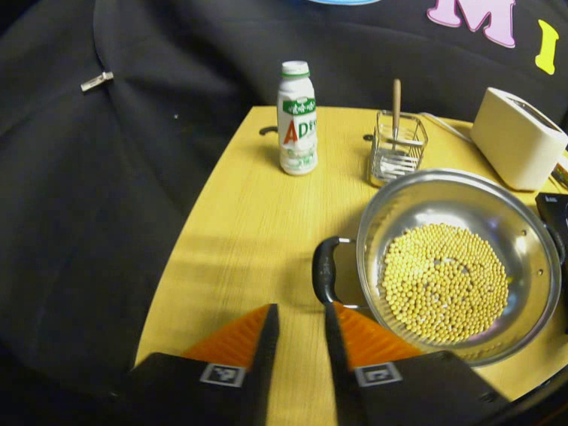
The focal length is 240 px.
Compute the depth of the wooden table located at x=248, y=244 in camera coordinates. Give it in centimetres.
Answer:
~29.7 cm
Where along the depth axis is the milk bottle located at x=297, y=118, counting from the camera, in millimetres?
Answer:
~312 mm
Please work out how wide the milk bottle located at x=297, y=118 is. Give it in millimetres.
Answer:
~54 mm
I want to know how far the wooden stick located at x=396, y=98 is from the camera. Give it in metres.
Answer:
~0.356 m
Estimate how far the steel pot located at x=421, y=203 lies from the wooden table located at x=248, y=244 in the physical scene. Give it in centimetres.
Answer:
~24.1 cm
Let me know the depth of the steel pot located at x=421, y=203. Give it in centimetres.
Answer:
~31.3 cm
